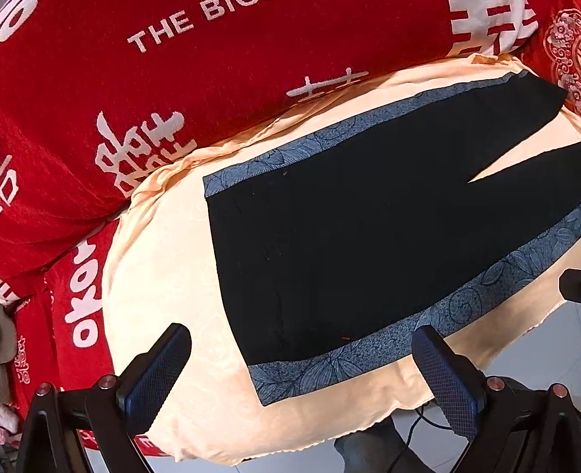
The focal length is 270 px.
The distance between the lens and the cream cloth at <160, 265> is 41 cm.
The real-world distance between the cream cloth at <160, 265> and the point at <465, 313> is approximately 47 cm.
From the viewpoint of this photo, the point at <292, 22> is 30 cm away.
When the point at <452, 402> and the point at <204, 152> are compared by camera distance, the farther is the point at <204, 152>.
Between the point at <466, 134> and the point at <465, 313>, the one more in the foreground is the point at <465, 313>.
